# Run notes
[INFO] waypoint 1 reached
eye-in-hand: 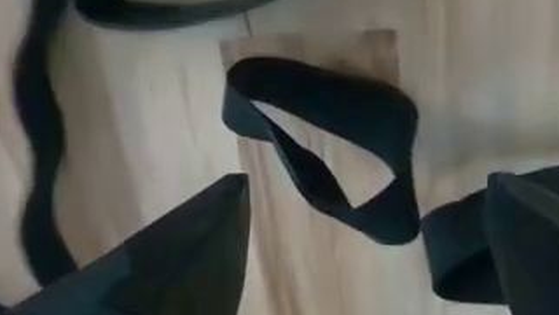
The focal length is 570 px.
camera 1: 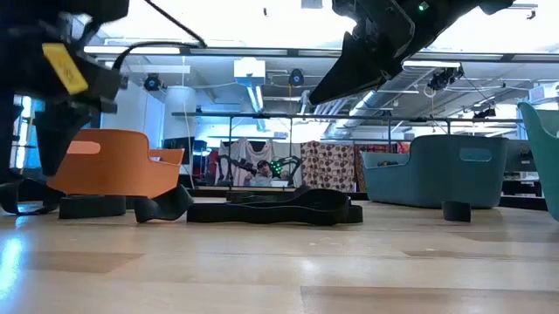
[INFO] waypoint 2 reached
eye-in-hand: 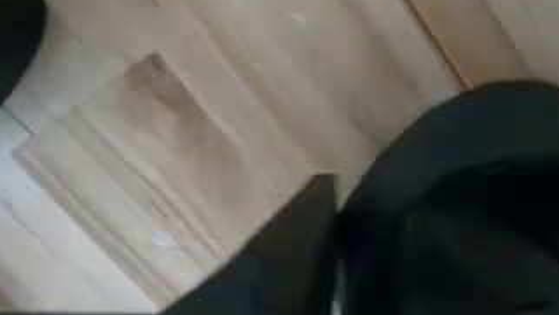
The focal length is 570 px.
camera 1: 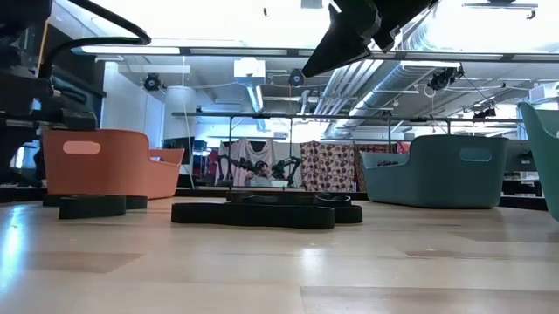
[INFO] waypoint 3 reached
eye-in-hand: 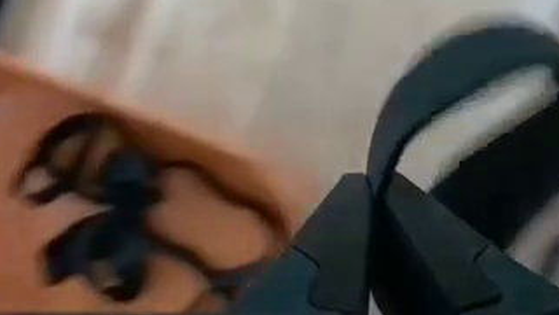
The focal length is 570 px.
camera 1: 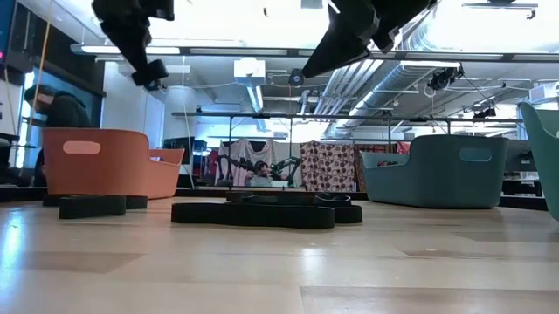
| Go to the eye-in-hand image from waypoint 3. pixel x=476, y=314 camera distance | 5.8 cm |
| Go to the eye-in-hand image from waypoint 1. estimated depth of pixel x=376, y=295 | 16.9 cm |
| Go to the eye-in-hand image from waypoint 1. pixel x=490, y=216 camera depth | 10.4 cm |
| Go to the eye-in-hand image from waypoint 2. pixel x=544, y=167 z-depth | 9.0 cm |
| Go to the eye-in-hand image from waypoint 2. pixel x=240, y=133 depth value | 11.5 cm |
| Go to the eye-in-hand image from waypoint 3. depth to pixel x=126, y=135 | 34.3 cm |
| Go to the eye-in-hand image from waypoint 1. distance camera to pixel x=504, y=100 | 13.2 cm |
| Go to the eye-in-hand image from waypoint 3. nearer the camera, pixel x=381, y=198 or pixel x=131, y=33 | Pixel x=381, y=198 |
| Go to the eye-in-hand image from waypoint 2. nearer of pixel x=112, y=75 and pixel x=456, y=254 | Pixel x=456, y=254 |
